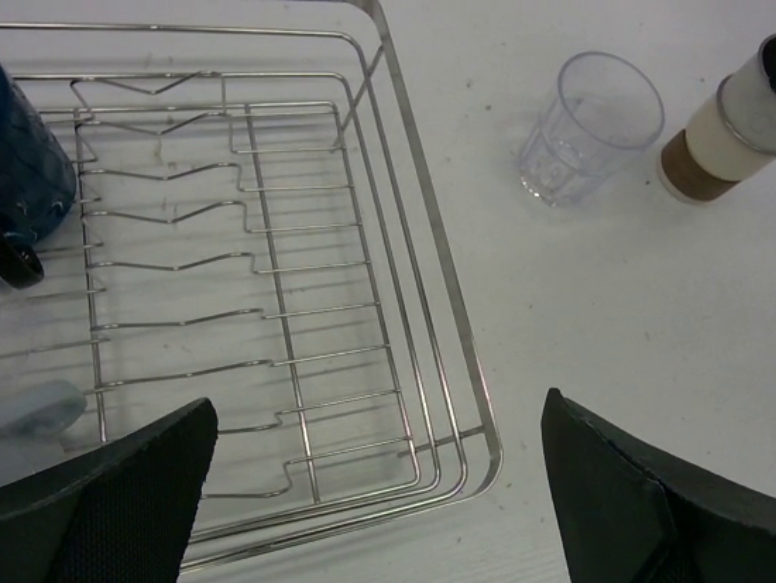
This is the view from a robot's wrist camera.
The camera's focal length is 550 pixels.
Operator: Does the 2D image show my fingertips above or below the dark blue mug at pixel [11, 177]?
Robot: In the 2D image, the fingertips are below the dark blue mug at pixel [11, 177].
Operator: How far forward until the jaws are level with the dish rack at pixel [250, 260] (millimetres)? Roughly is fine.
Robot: Approximately 213 millimeters.
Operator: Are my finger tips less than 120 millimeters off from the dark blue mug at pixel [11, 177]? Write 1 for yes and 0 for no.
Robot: 0
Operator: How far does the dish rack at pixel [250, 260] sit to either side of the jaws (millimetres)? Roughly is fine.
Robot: 98 millimeters to the left to line up with the dish rack at pixel [250, 260].
